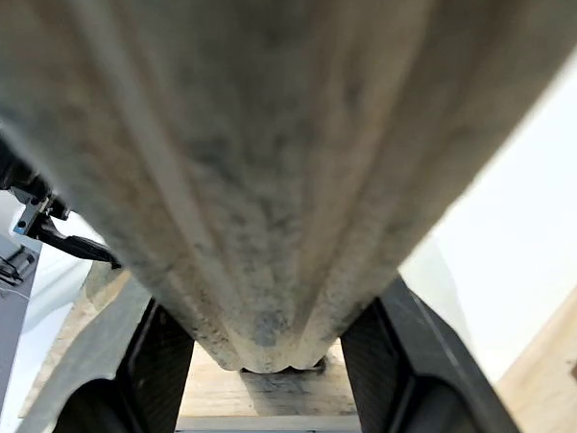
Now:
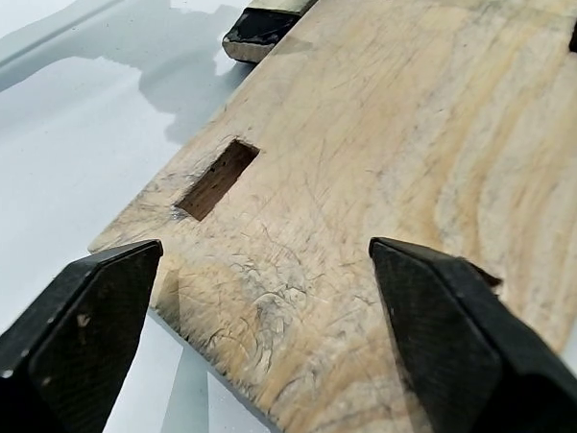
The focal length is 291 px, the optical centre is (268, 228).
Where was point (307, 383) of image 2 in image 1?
out of view
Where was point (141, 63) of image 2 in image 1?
hidden
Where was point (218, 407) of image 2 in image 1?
out of view
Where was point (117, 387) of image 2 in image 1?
on the gripper
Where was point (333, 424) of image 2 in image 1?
out of view
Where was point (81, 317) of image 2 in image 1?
on the gripper
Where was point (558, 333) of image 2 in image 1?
out of view
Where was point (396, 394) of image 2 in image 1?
out of view
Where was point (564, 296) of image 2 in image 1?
out of view
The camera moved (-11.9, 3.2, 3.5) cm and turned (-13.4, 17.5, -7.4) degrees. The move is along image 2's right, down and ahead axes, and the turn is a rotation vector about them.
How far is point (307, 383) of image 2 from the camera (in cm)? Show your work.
Same point in image 1: out of view, so can't triangulate
Depth ≈ 8.3 cm
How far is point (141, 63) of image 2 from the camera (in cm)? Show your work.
Same point in image 1: hidden, so can't triangulate
Depth ≈ 20.4 cm
